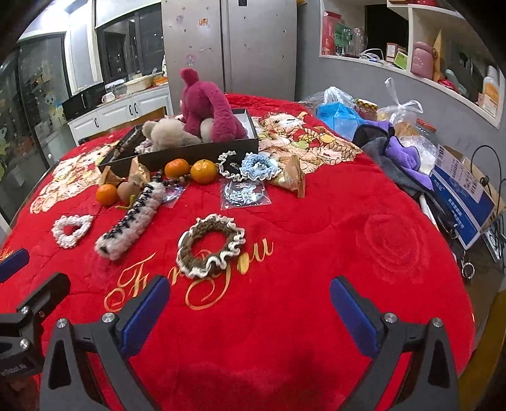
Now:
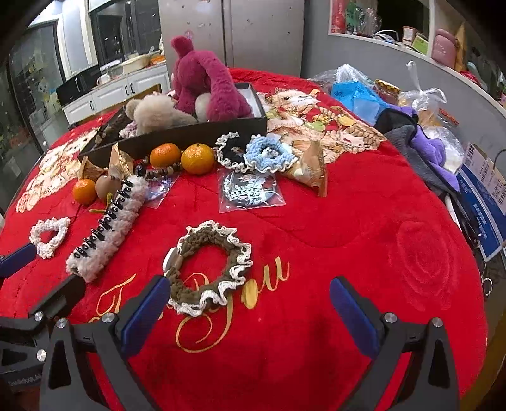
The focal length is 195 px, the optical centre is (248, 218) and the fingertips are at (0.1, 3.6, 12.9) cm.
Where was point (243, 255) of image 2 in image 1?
[238, 235]
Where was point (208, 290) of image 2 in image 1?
[212, 256]
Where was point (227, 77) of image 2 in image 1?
[227, 106]
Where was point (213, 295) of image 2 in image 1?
[216, 259]
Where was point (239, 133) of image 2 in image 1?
[236, 151]
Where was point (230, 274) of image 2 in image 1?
[228, 247]
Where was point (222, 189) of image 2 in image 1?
[222, 193]
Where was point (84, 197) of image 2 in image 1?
[107, 198]
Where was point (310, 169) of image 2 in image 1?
[290, 177]
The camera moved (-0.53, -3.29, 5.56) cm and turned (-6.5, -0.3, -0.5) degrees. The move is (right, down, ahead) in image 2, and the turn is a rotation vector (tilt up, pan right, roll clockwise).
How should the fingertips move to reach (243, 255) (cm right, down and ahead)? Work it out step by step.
Match in image 1: (238, 235)
Lens distortion: small
Without the rotation = (238, 235) rotated by (6.5, 0.3, 0.5) degrees = (239, 213)
Disparity in y = 213 - 255 = -42 px
Pixels from centre = 213 - 218 = -5 px
Depth = (focal length × move down - pixels from centre × move ahead) / disparity = (195 × (-3.29) - (-5) × 5.56) / (-42) = (-641.55 - (-27.8)) / (-42) = -613.75 / (-42) = 14.6 cm
Right of the camera = (x - centre x) × depth / focal length = (243 - 248) × 14.6 / 195 = -0.4 cm
Down from the camera = (y - centre y) × depth / focal length = (255 - 218) × 14.6 / 195 = 2.8 cm
Offset = (right, down, depth) - fingertips = (-0.4, 2.8, 14.6) - (0.1, 3.6, 12.9) = (-0.5, -0.8, 1.7) cm
Between the fingers? no
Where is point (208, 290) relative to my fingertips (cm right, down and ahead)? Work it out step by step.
Match in image 1: (212, 256)
Lens distortion: small
Without the rotation = (212, 256) rotated by (6.5, 0.3, 0.5) degrees = (213, 233)
Disparity in y = 233 - 290 = -57 px
Pixels from centre = 233 - 218 = 15 px
Depth = (focal length × move down - pixels from centre × move ahead) / disparity = (195 × (-3.29) - 15 × 5.56) / (-57) = (-641.55 - 83.4) / (-57) = -724.95 / (-57) = 12.7 cm
Right of the camera ≈ -2.8 cm
Down from the camera ≈ 5.0 cm
Offset = (right, down, depth) - fingertips = (-2.8, 5.0, 12.7) - (0.1, 3.6, 12.9) = (-2.9, 1.4, -0.2) cm
Between the fingers? maybe
